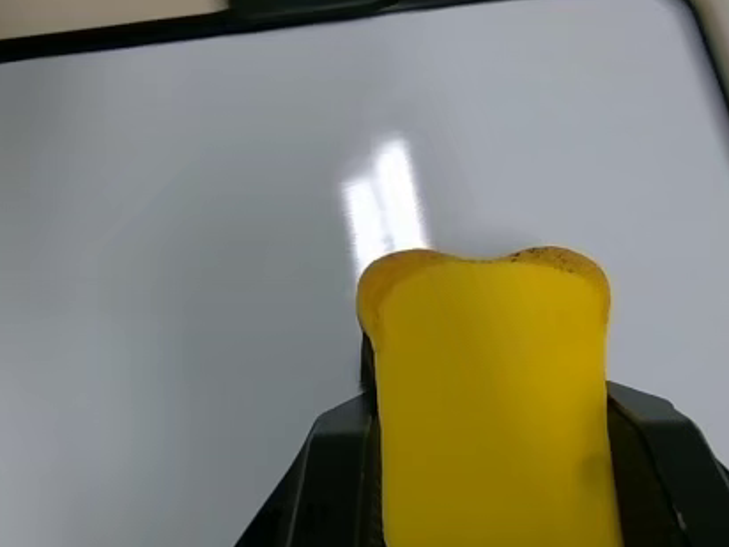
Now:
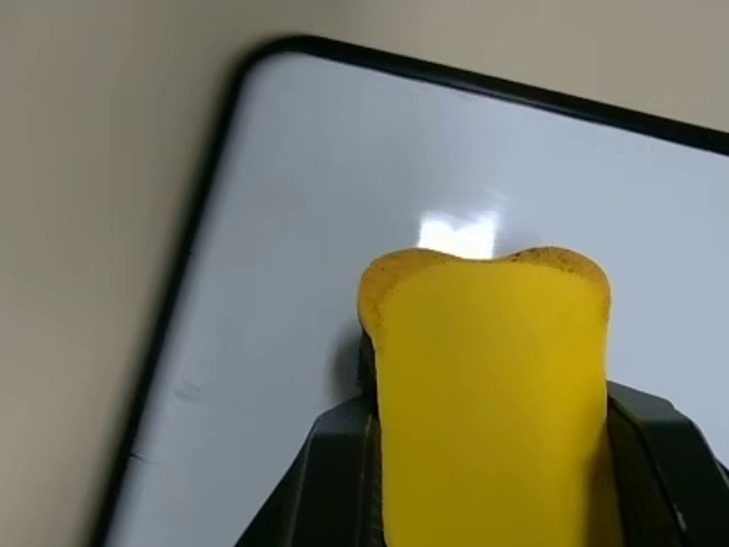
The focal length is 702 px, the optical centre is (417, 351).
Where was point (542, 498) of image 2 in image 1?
moved
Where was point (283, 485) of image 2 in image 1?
on the gripper
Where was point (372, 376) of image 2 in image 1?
on the gripper
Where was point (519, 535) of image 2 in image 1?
moved
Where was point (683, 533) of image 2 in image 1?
on the gripper
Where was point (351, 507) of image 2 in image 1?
on the gripper
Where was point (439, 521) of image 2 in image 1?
moved
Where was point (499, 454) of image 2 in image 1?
moved
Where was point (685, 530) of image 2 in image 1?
on the gripper
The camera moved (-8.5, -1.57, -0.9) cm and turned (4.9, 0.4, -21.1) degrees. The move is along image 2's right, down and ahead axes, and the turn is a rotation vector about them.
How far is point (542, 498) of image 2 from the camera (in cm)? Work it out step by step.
Match in image 1: it moved, so can't triangulate
Depth ≈ 8.3 cm
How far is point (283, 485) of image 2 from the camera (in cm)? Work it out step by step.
Match in image 1: it moves with the camera, so can't triangulate
Depth ≈ 7.8 cm
